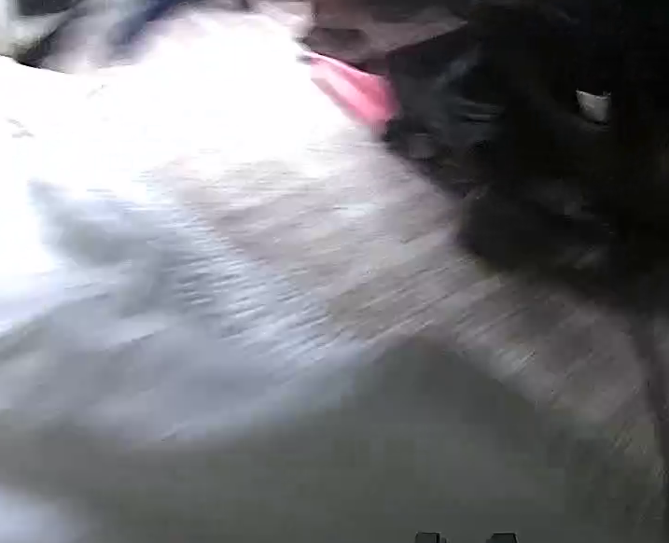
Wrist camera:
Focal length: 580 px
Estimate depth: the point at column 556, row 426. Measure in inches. 7.0 in, roughly.
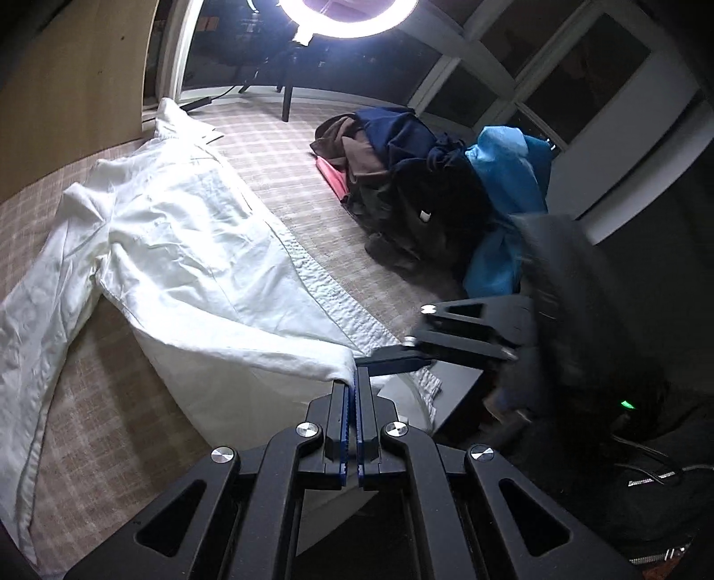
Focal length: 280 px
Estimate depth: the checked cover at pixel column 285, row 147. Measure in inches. 16.4 in, roughly.
